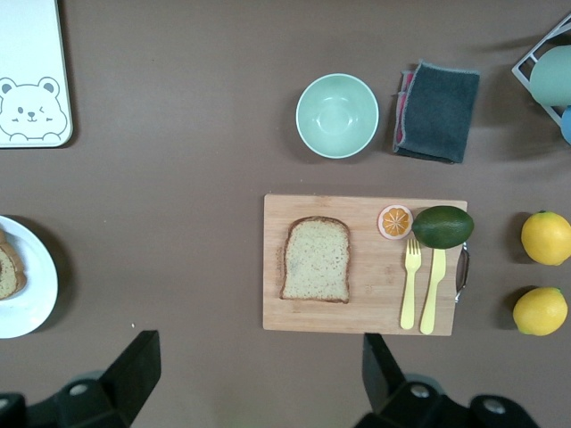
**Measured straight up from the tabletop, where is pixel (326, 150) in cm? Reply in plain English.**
Measured up from the tabletop, pixel (326, 150) is at 3.5 centimeters.

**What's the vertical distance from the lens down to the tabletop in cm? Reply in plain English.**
The camera is 57.8 centimeters above the tabletop.

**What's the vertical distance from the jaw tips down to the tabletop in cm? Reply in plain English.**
The tool tip's height over the tabletop is 42.7 centimeters.

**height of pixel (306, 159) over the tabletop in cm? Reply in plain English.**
Pixel (306, 159) is 0.0 centimeters above the tabletop.

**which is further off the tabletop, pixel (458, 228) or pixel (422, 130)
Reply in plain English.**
Of pixel (458, 228) and pixel (422, 130), pixel (458, 228) is higher.

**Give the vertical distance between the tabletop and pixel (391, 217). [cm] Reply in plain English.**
Pixel (391, 217) is 1.8 centimeters above the tabletop.

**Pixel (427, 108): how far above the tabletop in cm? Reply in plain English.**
Measured up from the tabletop, pixel (427, 108) is at 2.0 centimeters.

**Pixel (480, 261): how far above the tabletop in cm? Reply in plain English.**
Measured up from the tabletop, pixel (480, 261) is at 0.0 centimeters.

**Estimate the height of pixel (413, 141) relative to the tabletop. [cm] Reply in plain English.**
Relative to the tabletop, the height of pixel (413, 141) is 3.6 centimeters.

